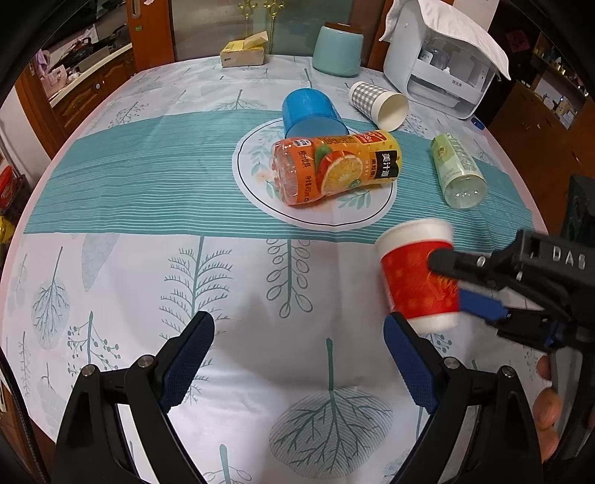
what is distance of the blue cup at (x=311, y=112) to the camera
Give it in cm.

Around 20.6 cm.

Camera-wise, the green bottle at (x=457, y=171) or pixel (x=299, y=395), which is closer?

It looks like pixel (x=299, y=395) is nearer.

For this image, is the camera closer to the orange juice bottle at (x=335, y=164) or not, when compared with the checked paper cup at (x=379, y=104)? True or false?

true

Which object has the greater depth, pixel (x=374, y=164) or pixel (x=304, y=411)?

The more distant is pixel (x=374, y=164).

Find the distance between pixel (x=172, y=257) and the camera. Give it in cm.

Roughly 18.4 cm from the viewpoint.

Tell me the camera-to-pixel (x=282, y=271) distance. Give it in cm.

Around 19.0 cm.

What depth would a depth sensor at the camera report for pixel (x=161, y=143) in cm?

Maybe 24.9 cm.

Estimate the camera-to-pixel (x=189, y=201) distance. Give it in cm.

About 21.1 cm.

